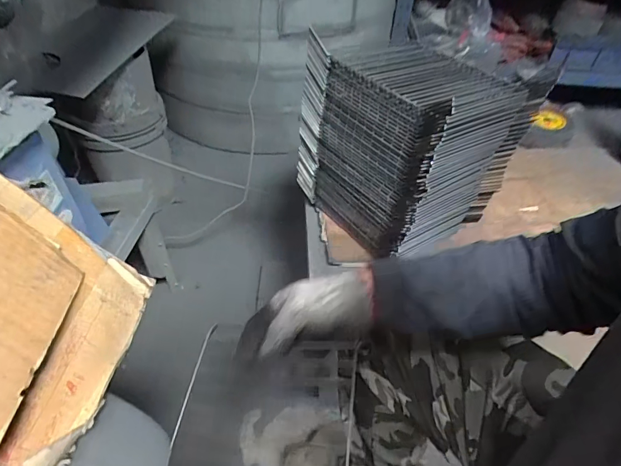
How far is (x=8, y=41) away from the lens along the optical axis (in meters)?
1.269

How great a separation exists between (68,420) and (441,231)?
2.032 ft

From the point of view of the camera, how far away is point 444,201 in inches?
25.34

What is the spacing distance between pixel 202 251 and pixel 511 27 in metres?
2.098

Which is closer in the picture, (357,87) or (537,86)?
(357,87)

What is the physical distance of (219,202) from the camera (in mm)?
1544

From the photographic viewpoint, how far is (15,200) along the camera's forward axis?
296 millimetres

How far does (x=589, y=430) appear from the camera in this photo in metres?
0.295

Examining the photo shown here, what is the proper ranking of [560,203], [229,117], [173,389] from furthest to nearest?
1. [229,117]
2. [173,389]
3. [560,203]

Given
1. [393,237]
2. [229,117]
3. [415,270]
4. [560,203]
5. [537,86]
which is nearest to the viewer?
[415,270]

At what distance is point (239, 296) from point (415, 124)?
1.044 metres

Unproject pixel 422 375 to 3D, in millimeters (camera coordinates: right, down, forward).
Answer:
(154, 195, 545)

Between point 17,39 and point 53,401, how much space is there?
4.813 feet

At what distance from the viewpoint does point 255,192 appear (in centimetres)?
123.4

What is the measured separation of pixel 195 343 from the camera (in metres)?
1.271

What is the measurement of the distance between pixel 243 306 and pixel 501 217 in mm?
847

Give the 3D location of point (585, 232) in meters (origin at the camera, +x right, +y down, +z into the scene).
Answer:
(0.286, -0.001, 0.414)

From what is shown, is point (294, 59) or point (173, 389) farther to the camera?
point (294, 59)

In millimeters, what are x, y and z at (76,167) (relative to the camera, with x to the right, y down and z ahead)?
(-798, -223, 1355)

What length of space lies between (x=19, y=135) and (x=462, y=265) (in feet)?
1.744

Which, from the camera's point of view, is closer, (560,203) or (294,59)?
(560,203)

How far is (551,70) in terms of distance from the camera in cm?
228.3

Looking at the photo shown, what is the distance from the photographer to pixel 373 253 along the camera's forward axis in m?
0.717
